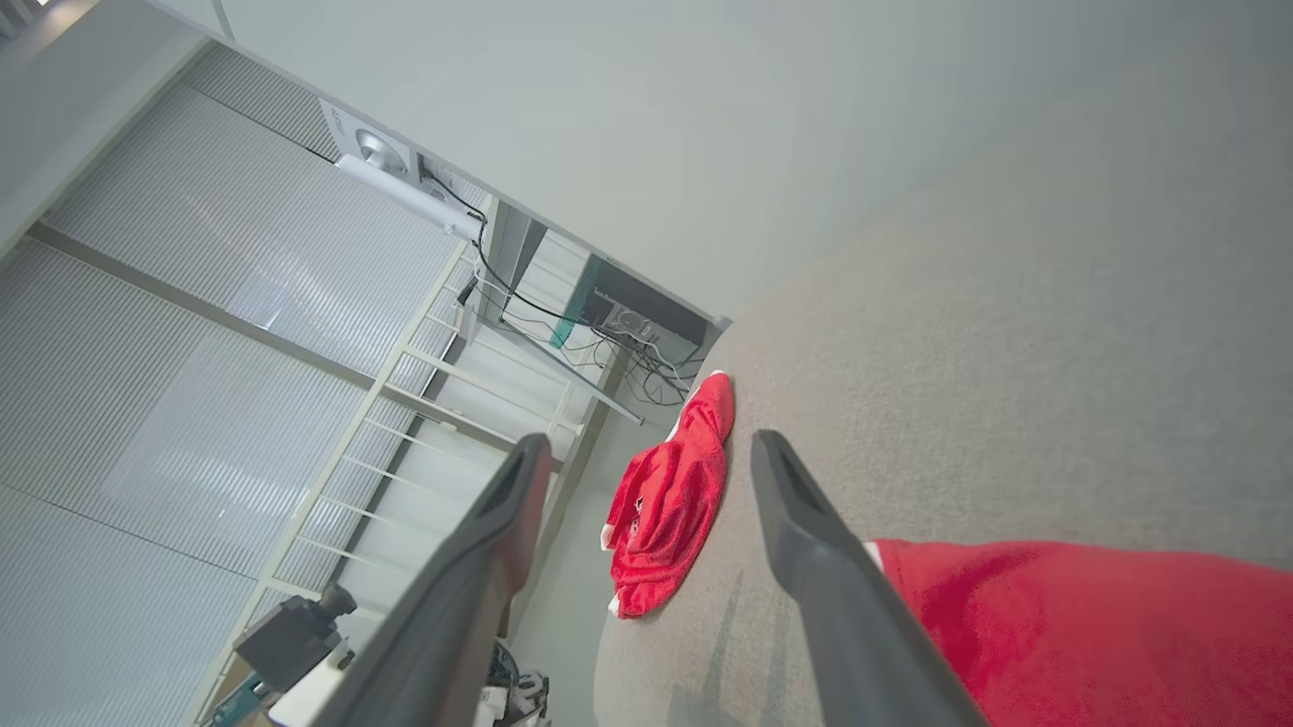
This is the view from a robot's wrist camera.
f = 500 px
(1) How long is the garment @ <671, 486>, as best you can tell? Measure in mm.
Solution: It's about 241 mm long.
